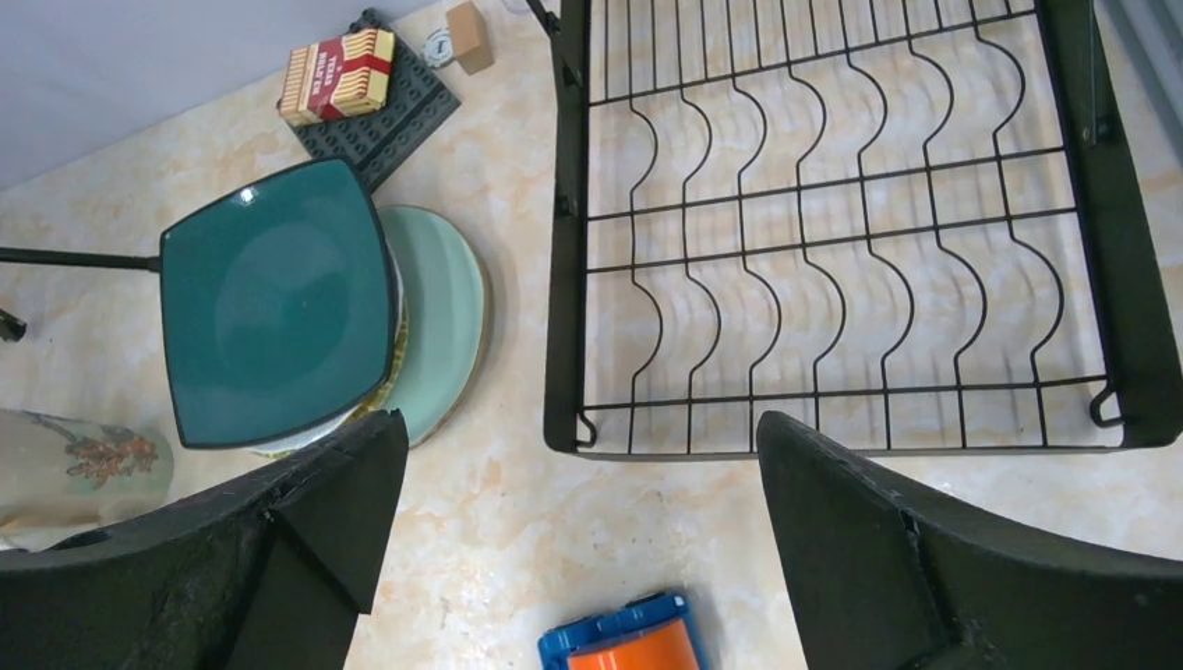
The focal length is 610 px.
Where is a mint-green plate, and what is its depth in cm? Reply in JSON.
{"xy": [445, 292], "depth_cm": 45.1}
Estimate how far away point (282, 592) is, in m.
0.089
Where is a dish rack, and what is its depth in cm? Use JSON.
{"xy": [851, 251], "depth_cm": 35.9}
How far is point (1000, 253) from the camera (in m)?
0.326
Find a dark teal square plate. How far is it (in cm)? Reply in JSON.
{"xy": [276, 272], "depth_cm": 42.5}
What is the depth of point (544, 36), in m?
0.492
